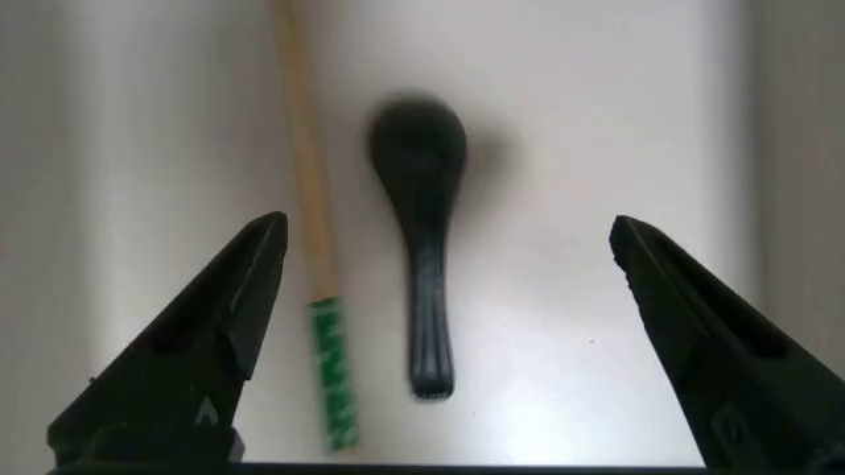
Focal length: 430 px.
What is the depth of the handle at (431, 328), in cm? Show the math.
Real size: about 8.1 cm
Opposite edges: (431, 240), (431, 399)
Apparent size = 399 - 240 = 159 px
Depth = focal length * real size / apparent size = 430 * 8.1 / 159 = 21.9 cm
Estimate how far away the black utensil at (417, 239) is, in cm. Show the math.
Real size: about 15.2 cm
Opposite edges: (417, 98), (417, 396)
Apparent size = 396 - 98 = 298 px
Depth = focal length * real size / apparent size = 430 * 15.2 / 298 = 21.9 cm
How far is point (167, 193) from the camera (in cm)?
21.8
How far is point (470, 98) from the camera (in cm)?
22.1
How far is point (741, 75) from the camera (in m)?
0.220
